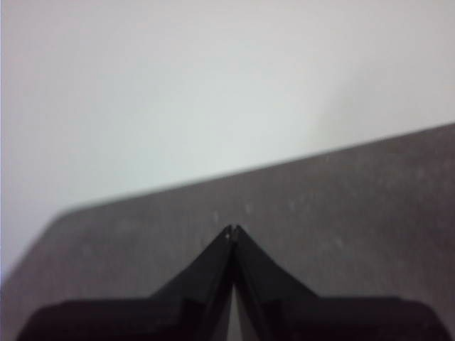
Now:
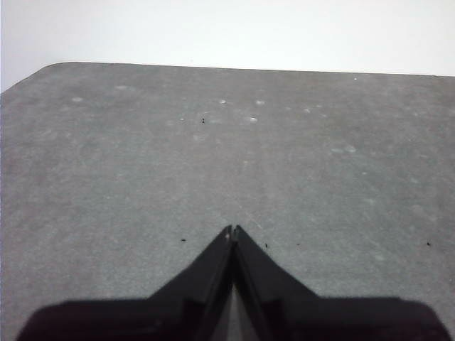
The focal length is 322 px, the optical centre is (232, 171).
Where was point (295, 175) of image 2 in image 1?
hidden
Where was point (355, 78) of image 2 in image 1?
[327, 158]
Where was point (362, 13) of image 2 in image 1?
[314, 107]
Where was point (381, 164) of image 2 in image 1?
[368, 257]
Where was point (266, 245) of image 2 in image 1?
out of view
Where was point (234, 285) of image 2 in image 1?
on the gripper
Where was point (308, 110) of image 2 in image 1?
[292, 210]
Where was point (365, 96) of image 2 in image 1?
[339, 180]
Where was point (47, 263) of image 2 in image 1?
out of view
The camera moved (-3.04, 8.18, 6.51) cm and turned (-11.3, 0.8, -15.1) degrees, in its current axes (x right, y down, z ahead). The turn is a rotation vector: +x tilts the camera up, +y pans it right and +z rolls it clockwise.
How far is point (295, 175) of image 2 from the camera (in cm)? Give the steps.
Match in image 1: hidden, so can't triangulate
Depth by eye ≈ 37.4 cm
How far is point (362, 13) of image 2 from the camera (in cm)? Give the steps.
Match in image 1: (314, 107)
Lens distortion: small
With the camera's turn undone = (314, 107) rotated by (11.3, -0.8, 15.1) degrees = (337, 63)
Disparity in y = 63 - 13 = 50 px
Pixels from centre = 63 - 171 = -108 px
Depth = (focal length × move down - pixels from centre × move ahead) / disparity = (322 × 8.18 - (-108) × 6.51) / 50 = (2633.96 - (-703.08)) / 50 = 3337.04 / 50 = 66.7 cm
